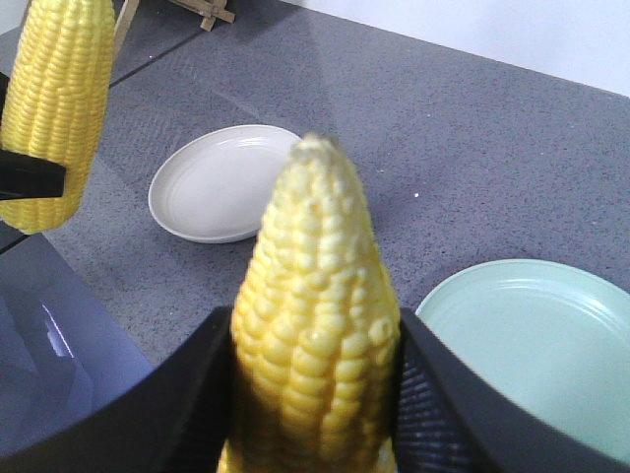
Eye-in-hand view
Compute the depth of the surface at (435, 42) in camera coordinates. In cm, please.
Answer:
It's roughly 74.3 centimetres from the lens.
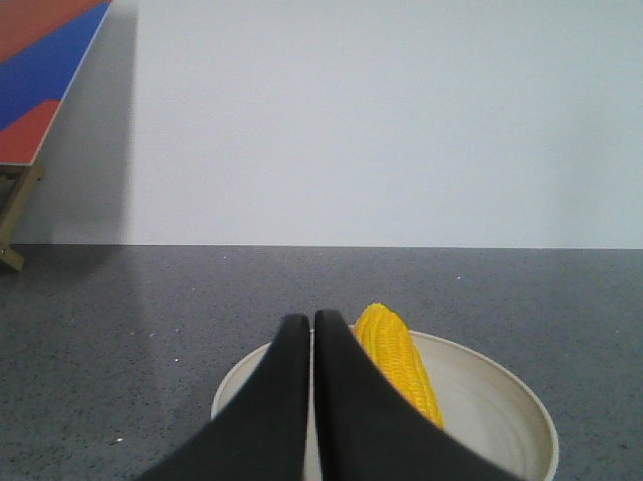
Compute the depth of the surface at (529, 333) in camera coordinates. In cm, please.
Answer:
It's roughly 45.5 centimetres from the lens.
